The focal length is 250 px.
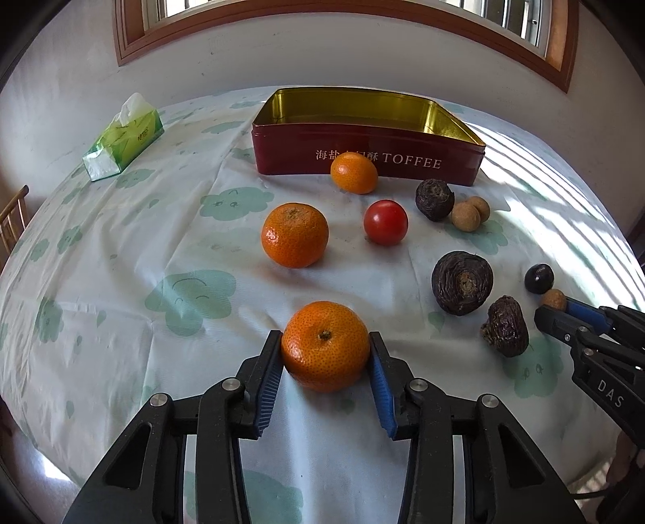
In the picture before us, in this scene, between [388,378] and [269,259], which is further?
[269,259]

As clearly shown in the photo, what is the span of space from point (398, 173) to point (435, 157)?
4.2 centimetres

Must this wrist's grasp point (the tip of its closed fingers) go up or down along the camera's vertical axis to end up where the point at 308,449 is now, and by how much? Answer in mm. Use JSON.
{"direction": "down", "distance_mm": 47}

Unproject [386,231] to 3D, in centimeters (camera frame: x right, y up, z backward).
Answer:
(4.0, 2.6, -15.4)

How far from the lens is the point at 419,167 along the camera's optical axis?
0.694 ft

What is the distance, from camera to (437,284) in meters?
0.13

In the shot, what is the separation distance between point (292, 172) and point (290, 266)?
0.12 m

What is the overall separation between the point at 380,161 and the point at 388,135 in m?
0.03

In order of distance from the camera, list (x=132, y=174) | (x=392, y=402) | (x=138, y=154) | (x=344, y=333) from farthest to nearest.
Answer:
(x=138, y=154) → (x=132, y=174) → (x=344, y=333) → (x=392, y=402)

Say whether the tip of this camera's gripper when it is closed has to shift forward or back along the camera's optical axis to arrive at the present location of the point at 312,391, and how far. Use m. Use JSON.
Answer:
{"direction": "back", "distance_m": 0.019}

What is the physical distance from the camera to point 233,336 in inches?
4.96

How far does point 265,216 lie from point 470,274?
15.0 cm

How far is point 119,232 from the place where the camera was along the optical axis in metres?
0.18

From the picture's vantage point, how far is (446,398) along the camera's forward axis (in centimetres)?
6.7

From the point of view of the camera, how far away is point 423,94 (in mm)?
541

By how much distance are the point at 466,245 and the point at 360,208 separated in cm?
9.1

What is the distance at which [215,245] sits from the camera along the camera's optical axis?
6.55 inches

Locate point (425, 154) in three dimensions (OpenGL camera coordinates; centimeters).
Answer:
(9.6, 11.1, -20.0)

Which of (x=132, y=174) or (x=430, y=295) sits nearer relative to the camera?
(x=430, y=295)

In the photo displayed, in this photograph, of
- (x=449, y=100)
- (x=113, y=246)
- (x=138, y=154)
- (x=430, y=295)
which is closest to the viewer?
(x=430, y=295)

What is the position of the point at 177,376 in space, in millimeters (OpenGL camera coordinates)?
(-81, -57, -111)

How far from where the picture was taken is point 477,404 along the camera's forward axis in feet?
0.21

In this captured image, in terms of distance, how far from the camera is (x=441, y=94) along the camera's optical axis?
0.53 metres

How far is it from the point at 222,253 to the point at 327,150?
12.7 cm

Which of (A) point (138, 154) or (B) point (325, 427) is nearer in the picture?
(B) point (325, 427)

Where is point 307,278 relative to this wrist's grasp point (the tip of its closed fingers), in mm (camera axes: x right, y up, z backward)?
(-9, 31, -21)

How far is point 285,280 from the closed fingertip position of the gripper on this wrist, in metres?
0.04
